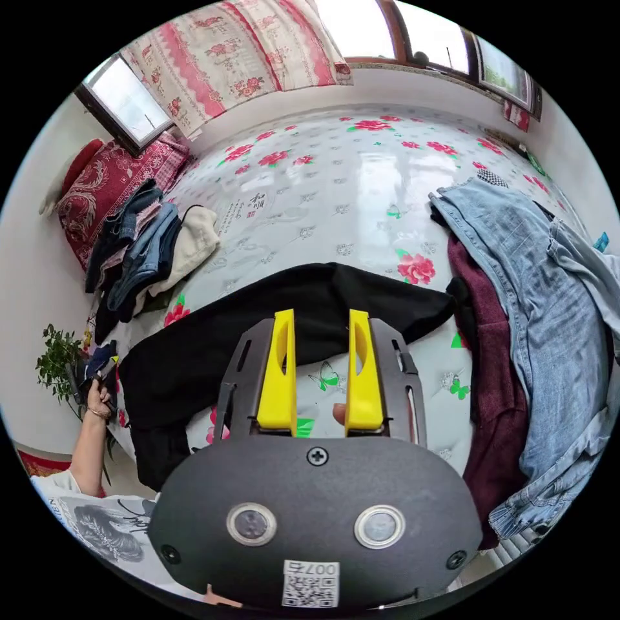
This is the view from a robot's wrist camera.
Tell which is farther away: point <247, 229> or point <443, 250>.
point <247, 229>
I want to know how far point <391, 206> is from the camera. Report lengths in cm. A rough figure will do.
39
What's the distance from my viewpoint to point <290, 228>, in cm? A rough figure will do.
45
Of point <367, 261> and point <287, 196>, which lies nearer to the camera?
point <367, 261>
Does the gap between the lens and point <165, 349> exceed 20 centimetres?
yes
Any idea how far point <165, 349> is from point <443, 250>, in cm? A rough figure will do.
75
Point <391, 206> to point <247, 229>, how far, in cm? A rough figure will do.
42
